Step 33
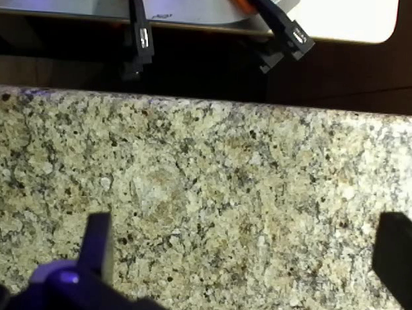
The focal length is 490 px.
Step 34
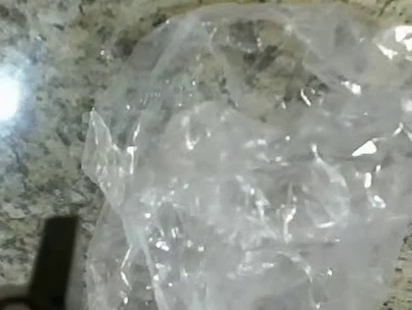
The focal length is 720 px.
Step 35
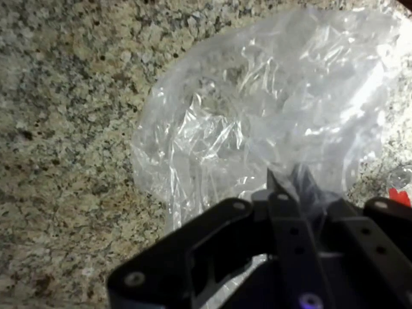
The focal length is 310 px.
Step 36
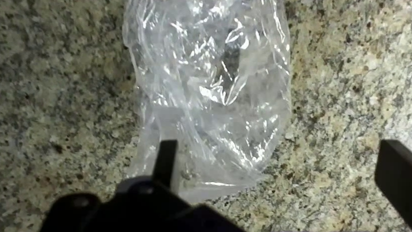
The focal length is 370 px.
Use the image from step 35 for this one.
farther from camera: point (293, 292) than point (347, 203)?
Nope
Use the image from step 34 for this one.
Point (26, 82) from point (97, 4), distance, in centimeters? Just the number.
6.1
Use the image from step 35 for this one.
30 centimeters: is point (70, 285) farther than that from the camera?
Yep
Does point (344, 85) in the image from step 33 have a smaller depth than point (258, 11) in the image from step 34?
Nope
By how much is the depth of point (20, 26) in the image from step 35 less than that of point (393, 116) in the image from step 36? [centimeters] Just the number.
12.3
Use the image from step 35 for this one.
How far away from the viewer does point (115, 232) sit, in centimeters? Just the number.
45.3
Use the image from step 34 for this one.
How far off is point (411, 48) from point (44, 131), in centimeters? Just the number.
18.5
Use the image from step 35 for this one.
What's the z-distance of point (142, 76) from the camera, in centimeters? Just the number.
35.6
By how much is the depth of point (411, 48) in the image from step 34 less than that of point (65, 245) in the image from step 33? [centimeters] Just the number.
12.7
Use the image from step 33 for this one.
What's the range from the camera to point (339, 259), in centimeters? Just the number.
51.6
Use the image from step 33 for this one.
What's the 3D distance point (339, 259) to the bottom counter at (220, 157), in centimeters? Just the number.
16.7
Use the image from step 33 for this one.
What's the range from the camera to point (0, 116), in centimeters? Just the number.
43.1
